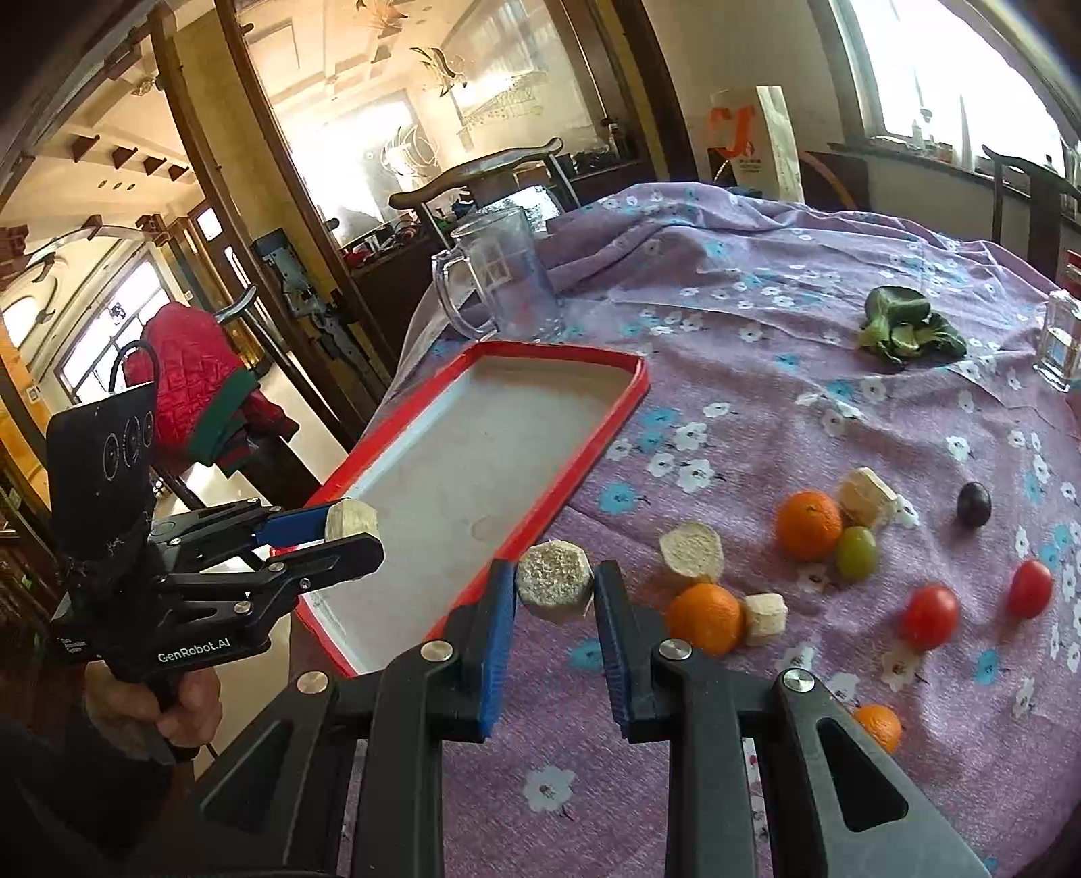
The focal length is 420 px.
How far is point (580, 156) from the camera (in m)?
1.233
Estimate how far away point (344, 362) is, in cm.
127.5
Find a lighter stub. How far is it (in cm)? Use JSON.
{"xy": [553, 579], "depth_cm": 11.7}
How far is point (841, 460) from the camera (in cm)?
22.0
